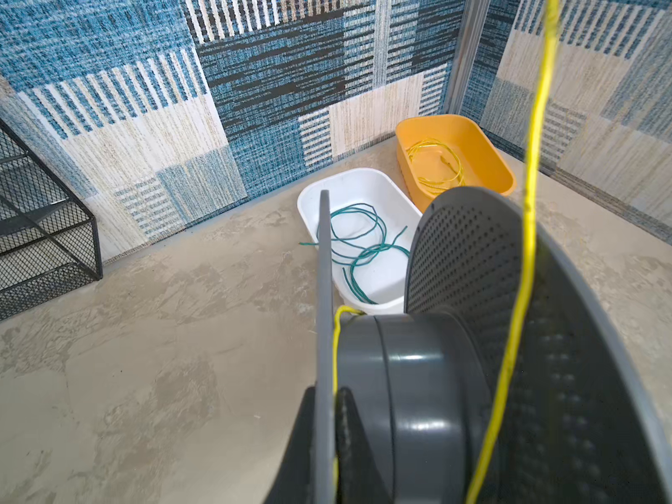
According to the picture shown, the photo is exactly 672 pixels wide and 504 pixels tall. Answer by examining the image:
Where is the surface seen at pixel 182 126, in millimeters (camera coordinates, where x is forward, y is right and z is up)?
(444, -247, 189)

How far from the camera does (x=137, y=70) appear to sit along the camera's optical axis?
1.224ft

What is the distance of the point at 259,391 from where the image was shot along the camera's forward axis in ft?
1.160

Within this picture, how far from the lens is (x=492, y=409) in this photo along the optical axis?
11.2 centimetres

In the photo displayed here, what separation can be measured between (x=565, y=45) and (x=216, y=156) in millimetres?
653

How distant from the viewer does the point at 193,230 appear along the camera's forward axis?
53.8 centimetres

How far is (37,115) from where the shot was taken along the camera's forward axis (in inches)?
13.68

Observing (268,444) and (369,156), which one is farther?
(369,156)

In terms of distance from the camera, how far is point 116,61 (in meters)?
0.357

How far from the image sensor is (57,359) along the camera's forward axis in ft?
1.276

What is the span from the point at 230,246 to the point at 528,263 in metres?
0.470

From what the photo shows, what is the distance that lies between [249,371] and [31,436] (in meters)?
0.258

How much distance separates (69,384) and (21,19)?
40.7 centimetres

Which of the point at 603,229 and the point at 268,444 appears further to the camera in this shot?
the point at 603,229

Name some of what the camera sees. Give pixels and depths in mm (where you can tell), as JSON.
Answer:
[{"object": "white bin", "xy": [309, 203], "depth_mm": 482}, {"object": "green cable", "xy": [382, 247]}, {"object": "grey spool", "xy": [424, 393]}]

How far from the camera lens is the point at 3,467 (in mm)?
318

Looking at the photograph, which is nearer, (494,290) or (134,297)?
(494,290)

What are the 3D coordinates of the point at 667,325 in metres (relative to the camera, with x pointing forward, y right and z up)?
(0.383, 0.436, -0.090)
